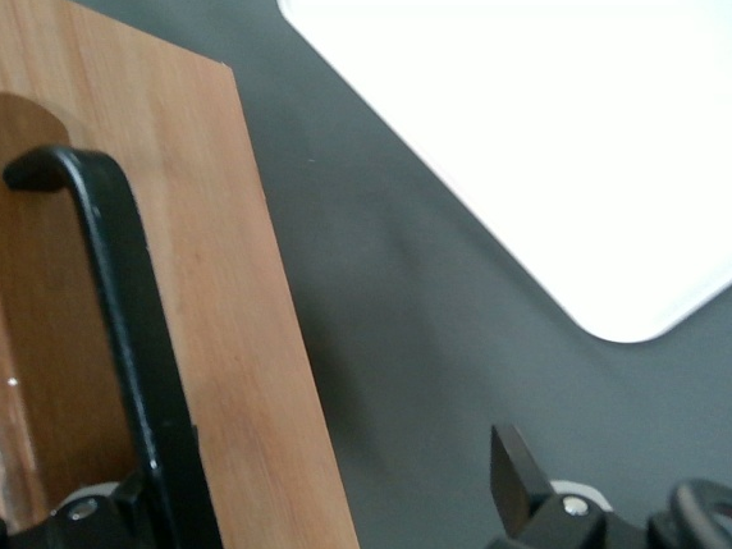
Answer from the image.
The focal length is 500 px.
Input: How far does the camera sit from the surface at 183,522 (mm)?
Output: It's 116mm away.
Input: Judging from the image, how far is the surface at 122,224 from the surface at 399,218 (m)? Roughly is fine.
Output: roughly 0.27m
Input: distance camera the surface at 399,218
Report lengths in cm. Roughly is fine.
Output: Its depth is about 37cm.
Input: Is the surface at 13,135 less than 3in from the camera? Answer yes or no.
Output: No
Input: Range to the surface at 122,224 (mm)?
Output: 123mm or so.
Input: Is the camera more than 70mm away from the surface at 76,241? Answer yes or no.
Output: Yes
